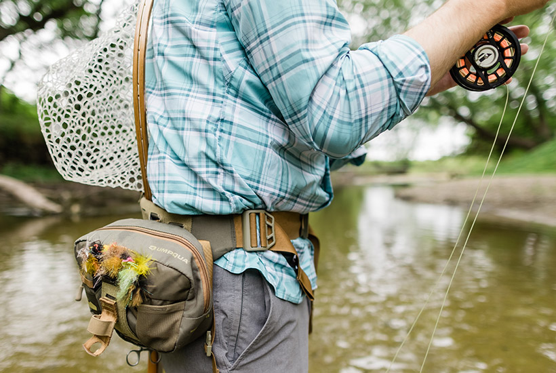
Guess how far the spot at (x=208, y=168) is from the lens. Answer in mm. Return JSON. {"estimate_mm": 744}
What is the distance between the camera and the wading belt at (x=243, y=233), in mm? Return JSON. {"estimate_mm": 773}
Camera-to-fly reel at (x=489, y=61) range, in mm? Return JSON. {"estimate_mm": 772}
